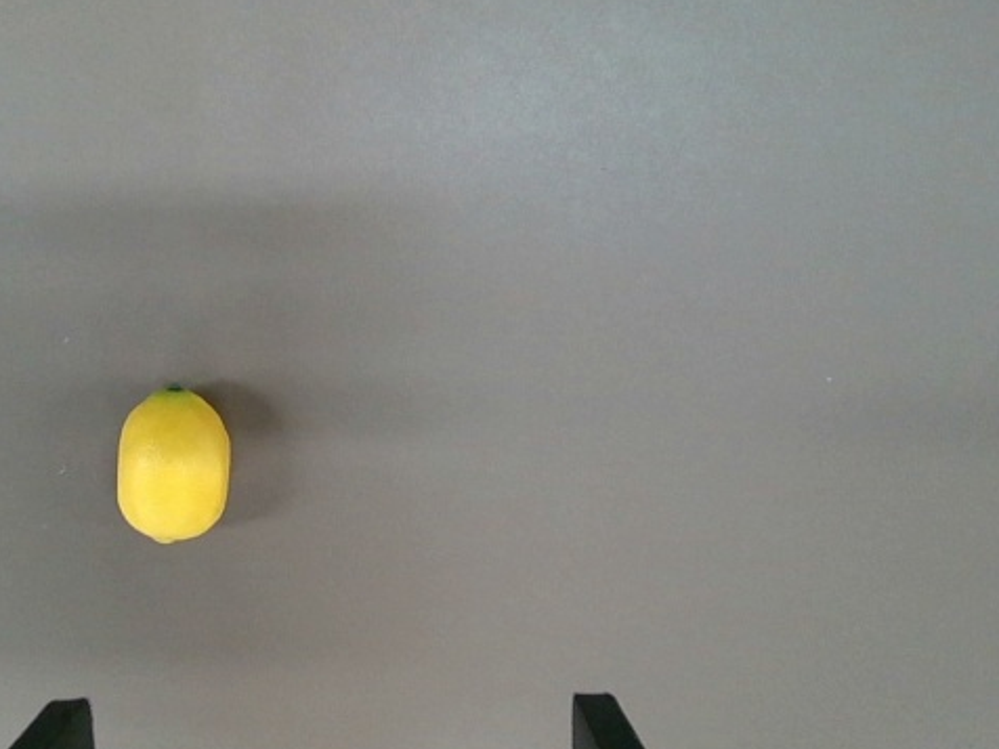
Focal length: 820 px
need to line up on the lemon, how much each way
Left by 10 cm, up by 1 cm.
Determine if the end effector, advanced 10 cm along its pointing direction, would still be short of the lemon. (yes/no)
Yes.
